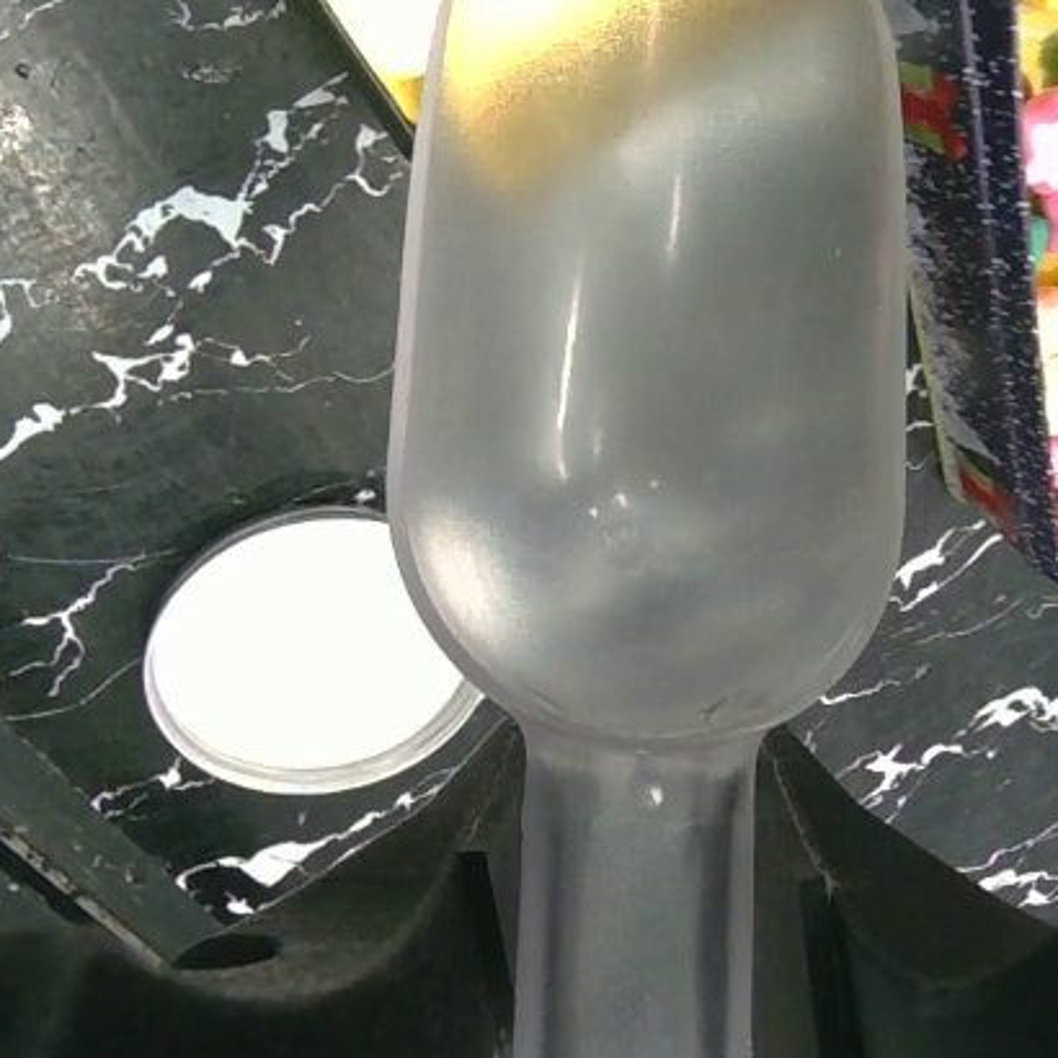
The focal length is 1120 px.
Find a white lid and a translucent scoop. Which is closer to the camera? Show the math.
White lid: pixel (310, 692), depth ≈ 29.0 cm
Translucent scoop: pixel (651, 321), depth ≈ 11.4 cm
Comparison: 11.4 < 29.0
Closer: translucent scoop
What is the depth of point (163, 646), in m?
0.264
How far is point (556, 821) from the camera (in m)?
0.119
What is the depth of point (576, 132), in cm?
11.4
